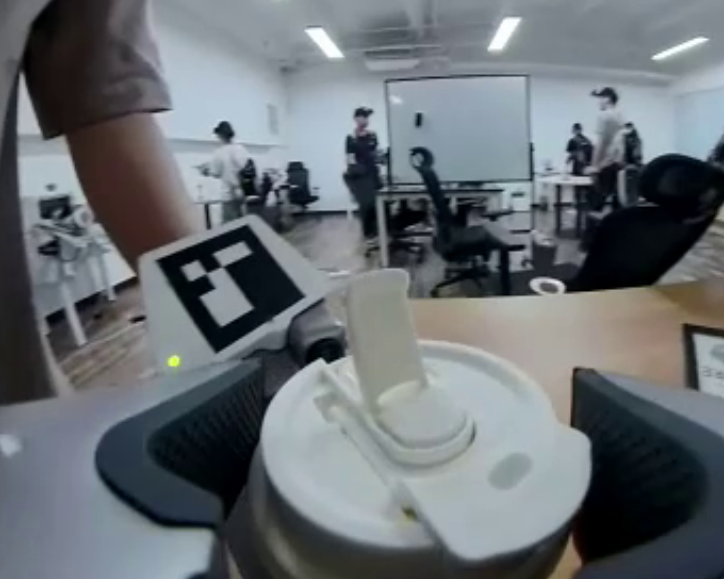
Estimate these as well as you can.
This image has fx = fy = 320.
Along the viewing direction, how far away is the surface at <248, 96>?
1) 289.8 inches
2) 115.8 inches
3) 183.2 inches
3
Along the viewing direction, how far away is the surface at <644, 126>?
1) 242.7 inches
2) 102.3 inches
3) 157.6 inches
3
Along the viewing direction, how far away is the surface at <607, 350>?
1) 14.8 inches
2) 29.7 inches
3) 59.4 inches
1
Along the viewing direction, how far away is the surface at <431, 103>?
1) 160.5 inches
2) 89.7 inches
2
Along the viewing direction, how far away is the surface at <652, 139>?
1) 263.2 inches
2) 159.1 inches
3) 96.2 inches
2
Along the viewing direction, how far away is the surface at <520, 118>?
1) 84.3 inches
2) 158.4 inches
1
